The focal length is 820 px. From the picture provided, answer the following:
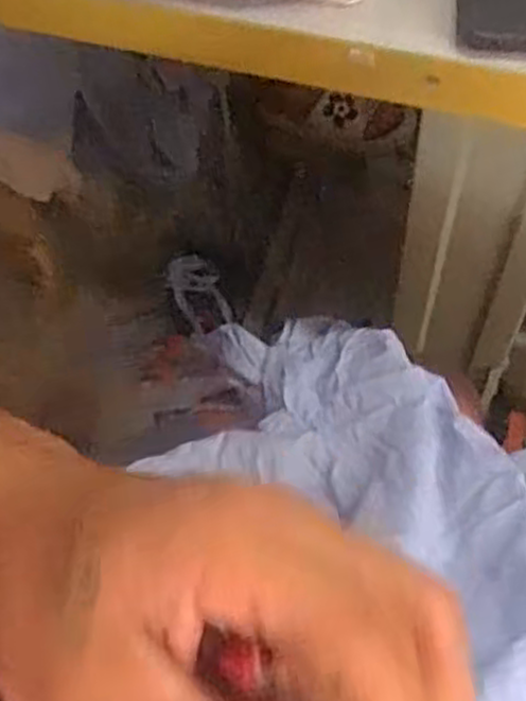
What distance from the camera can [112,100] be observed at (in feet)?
2.810

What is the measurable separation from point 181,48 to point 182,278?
0.581 meters

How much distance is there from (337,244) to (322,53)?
0.830 meters

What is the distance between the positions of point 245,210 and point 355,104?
0.234 meters

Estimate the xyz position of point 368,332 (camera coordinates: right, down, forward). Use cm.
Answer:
(6.7, -1.3, 51.0)

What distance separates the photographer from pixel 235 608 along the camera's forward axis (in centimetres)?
19.9

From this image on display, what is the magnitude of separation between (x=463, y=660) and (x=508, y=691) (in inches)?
7.49

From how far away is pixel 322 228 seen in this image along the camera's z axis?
1.199m

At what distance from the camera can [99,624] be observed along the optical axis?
0.677 feet

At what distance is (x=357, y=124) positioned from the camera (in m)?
1.086

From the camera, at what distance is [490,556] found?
424 millimetres

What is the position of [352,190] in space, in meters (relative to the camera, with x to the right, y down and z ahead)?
(0.131, -0.235, 1.158)

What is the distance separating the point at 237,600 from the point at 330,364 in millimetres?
311

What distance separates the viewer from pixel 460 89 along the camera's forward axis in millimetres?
382

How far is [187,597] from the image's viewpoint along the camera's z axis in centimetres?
20.4

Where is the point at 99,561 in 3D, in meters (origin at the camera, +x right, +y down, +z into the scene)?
(-0.039, 0.050, 0.211)

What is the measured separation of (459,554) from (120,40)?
0.321 m

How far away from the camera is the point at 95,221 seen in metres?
1.033
